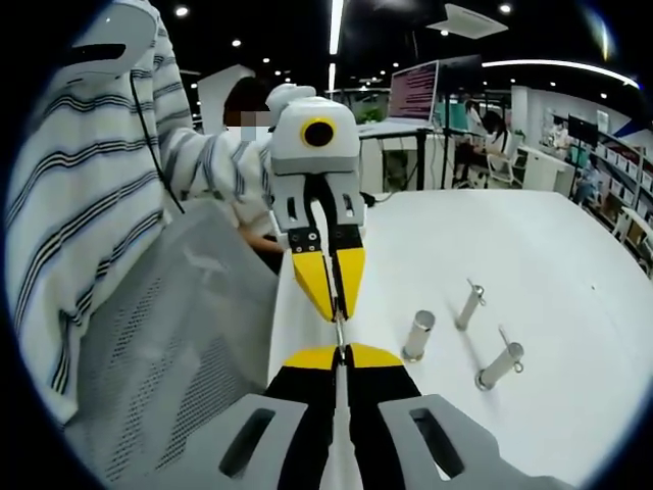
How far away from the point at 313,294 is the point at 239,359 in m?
0.161

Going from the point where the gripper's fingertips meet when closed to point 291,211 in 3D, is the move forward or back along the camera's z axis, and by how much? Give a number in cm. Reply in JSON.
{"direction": "forward", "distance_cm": 3.9}

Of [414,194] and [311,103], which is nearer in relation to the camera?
[311,103]

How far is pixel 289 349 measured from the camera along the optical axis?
0.735ft

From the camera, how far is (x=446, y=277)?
29.2 cm

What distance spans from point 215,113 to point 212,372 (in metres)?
4.468

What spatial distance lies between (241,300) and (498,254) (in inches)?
16.78

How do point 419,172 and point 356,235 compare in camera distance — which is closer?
point 356,235

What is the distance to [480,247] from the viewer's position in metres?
0.339

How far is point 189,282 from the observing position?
0.202 m

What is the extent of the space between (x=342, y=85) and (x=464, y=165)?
12.802ft

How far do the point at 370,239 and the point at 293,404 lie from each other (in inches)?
13.91

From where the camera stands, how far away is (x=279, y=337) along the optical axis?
239mm

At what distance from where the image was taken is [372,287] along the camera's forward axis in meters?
0.294

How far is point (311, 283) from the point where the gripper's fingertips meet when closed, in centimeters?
4.6

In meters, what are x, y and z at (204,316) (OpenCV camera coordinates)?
(-0.147, 0.075, 0.202)

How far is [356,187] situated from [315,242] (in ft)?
0.222

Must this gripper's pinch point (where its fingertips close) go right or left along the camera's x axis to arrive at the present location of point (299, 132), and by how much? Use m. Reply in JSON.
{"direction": "left", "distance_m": 0.032}

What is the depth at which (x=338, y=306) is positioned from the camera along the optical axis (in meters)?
0.138

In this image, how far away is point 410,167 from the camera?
2002 mm

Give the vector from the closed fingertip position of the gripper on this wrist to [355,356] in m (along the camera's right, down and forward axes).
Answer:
(0.006, -0.008, -0.026)

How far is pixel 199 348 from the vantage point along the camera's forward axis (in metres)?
0.175

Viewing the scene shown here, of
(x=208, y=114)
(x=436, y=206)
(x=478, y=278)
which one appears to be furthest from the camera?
(x=208, y=114)

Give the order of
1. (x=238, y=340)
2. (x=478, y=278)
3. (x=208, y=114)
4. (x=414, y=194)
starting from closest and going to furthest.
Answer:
(x=238, y=340) < (x=478, y=278) < (x=414, y=194) < (x=208, y=114)

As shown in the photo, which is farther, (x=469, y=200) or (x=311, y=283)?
(x=469, y=200)

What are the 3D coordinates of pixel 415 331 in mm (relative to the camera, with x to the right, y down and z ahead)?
(68, 70, 168)

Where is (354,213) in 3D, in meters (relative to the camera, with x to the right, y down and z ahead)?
(0.014, -0.029, 0.168)
